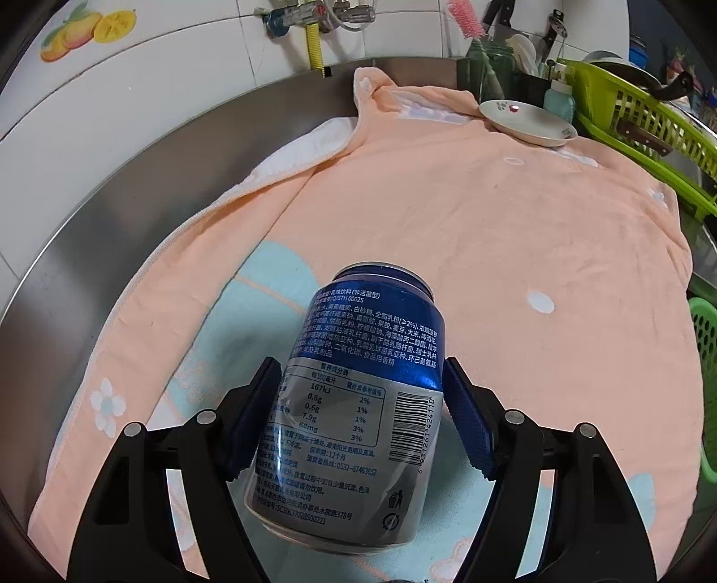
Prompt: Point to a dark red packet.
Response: Not in view

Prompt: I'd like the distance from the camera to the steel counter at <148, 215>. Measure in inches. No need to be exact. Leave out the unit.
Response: 7

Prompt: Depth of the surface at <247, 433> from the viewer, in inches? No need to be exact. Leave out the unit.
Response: 3

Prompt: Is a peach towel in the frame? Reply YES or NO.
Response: YES

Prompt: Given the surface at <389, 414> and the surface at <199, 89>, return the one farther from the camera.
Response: surface at <199, 89>

